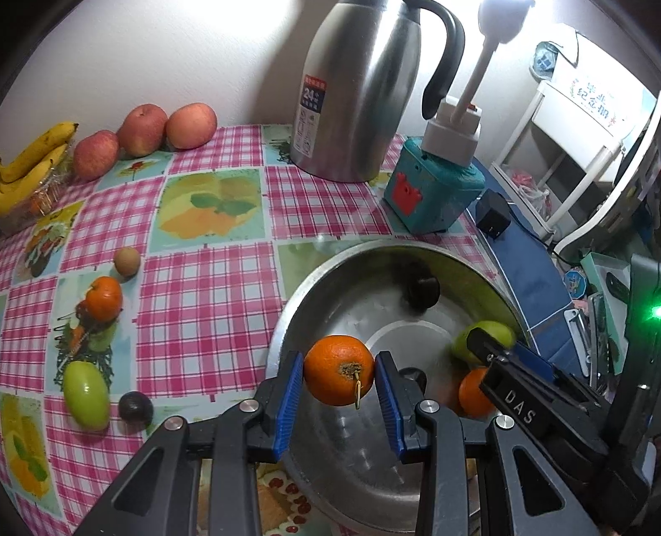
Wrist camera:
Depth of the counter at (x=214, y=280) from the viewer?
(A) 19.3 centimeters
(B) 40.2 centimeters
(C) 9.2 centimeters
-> A
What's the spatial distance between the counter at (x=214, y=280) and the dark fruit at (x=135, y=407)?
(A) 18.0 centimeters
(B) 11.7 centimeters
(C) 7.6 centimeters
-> B
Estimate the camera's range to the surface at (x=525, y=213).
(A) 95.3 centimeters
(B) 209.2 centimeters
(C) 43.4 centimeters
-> C
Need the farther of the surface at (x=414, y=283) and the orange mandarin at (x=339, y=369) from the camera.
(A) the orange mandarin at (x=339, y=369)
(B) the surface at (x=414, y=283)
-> B
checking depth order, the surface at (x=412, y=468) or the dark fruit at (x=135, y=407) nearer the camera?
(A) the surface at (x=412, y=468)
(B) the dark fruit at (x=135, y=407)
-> B
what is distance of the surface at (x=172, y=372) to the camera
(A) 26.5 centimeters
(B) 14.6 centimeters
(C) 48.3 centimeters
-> B
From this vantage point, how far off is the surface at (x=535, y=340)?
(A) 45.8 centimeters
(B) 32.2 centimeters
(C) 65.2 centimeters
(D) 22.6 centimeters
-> D
